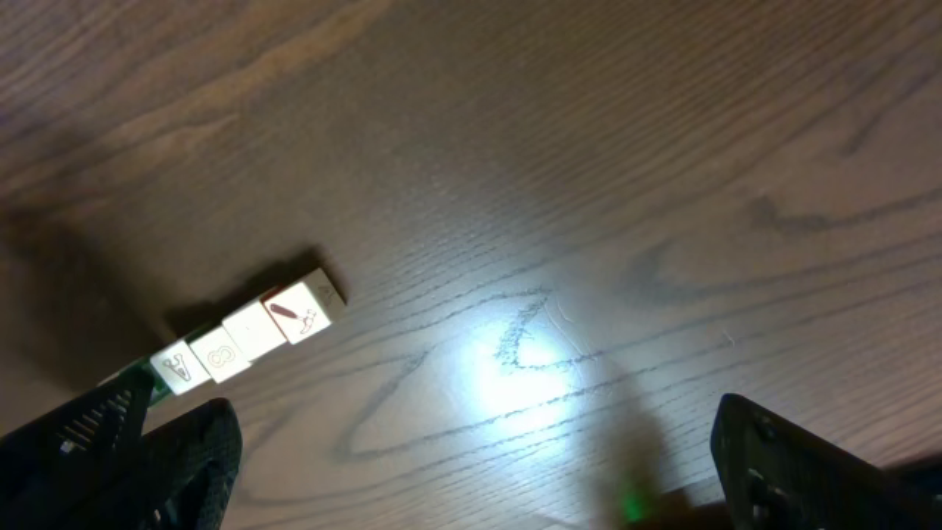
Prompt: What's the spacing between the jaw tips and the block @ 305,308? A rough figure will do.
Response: 8 in

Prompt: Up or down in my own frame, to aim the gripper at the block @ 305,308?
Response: down

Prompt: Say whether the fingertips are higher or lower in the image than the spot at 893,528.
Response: higher

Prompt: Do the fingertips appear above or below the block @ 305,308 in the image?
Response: below

